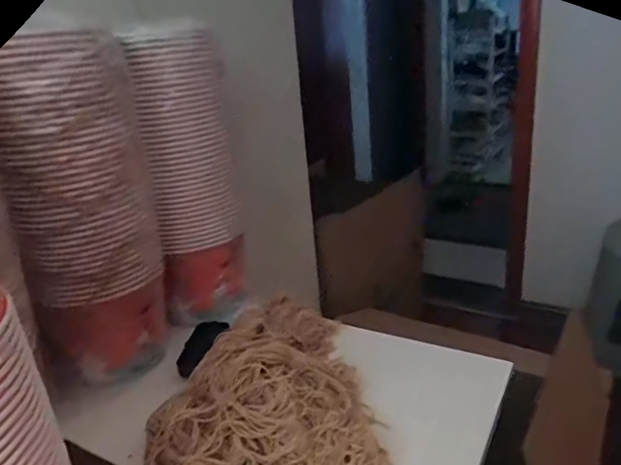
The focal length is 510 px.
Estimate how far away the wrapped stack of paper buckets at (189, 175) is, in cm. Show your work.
Opposite edges: (164, 26), (222, 321)
True size ≈ 42.6 cm
Size in pixels = √((222 − 164)² + (321 − 26)²) = 301 px
Depth = focal length × true size ÷ size in pixels = 510 × 42.6 ÷ 301 = 72.2 cm
